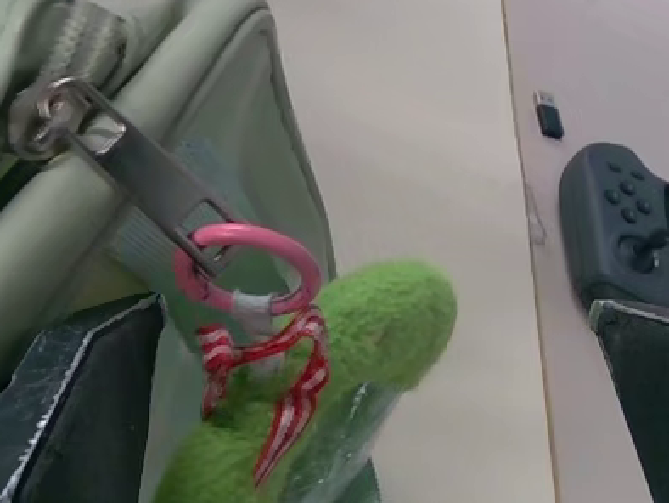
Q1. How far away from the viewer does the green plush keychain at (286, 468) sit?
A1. 4.3 in.

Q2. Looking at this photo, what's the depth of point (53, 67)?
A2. 3.5 in.

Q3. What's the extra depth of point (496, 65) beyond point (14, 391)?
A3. 13.6 in.

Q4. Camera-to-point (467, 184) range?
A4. 13.5 in.

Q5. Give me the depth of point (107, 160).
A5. 3.4 in.

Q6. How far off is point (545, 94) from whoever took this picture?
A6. 16.1 in.

